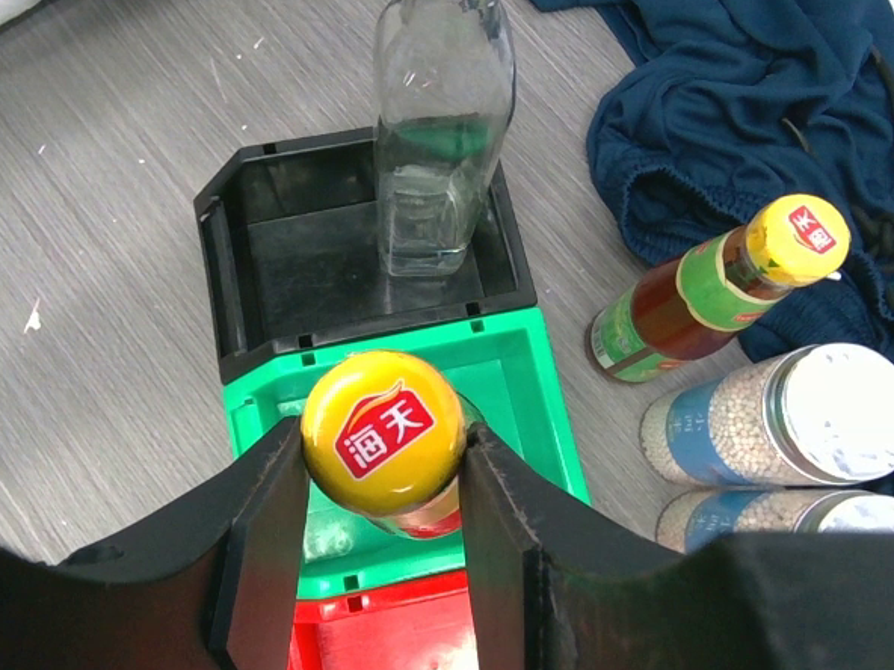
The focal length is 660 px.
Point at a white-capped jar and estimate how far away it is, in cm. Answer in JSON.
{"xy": [804, 421], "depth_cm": 26.2}
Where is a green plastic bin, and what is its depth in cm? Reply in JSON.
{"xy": [355, 563], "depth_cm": 33.2}
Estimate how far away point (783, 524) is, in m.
0.28
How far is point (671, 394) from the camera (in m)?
0.39
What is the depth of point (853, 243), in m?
0.40
